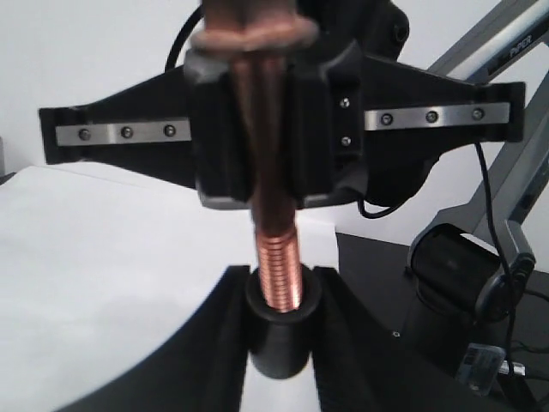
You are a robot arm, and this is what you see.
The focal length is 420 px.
The camera's distance to the black sleeve @ [276, 352] comes out to 10.1 cm.
The camera's distance to pixel [306, 161] comes out to 7.9 cm.
The camera's distance to the copper bolt @ [276, 257] comes out to 9.2 cm.
The camera's distance to pixel [478, 100] comes out to 13.9 cm.
The camera's distance to pixel [105, 60] comes out to 65.3 cm.
The camera's distance to pixel [10, 178] comes out to 72.5 cm.
Of pixel [237, 305] and pixel [45, 378], the more remote from the camera is pixel [45, 378].
In this image, the depth of pixel [428, 141] is roughly 14.8 cm.
